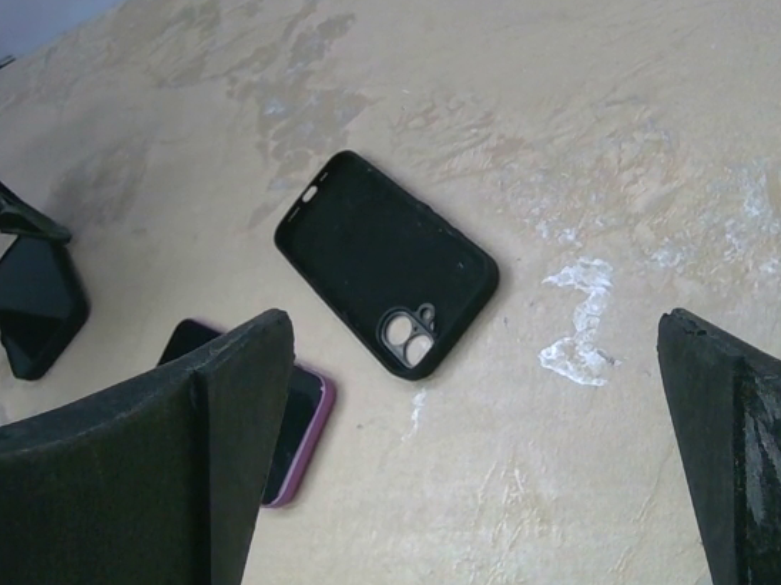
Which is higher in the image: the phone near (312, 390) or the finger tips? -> the finger tips
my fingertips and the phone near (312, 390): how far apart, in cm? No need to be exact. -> 20
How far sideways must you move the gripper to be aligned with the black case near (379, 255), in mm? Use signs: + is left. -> 55
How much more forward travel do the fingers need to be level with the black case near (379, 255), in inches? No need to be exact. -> 5
